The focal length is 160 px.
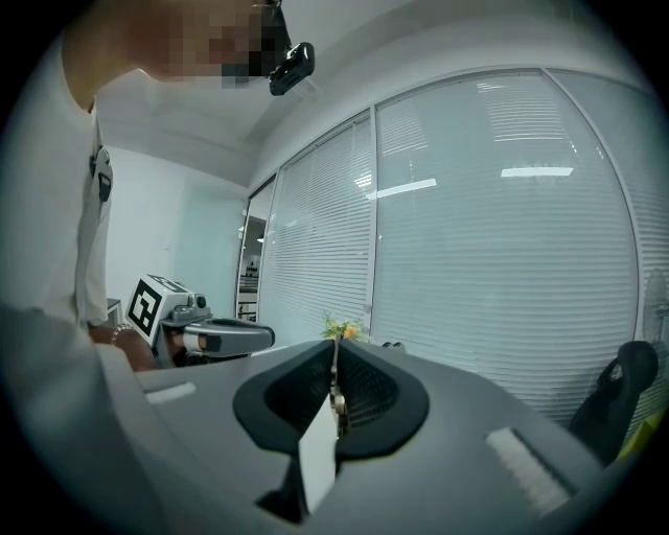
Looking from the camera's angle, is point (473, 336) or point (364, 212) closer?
point (473, 336)

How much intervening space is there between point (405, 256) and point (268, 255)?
1168 mm

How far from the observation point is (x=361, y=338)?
1.864 feet

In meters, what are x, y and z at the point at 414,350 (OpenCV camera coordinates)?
(0.293, 0.328, 0.510)

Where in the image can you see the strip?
(319, 458)

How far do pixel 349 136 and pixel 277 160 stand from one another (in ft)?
3.49

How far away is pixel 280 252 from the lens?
1218 mm

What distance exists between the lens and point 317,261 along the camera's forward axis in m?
0.92

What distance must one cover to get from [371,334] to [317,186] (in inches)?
38.60

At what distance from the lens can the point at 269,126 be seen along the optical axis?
2003mm

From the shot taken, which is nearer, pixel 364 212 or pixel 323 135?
pixel 364 212

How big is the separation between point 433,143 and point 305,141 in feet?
3.79

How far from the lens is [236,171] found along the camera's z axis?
2013mm

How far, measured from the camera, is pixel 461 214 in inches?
18.16

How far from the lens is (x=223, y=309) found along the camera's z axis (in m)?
1.85

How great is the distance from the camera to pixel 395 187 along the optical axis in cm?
65.0

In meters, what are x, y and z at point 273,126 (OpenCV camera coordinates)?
(-1.028, -2.241, 2.013)

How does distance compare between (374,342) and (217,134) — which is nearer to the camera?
(374,342)
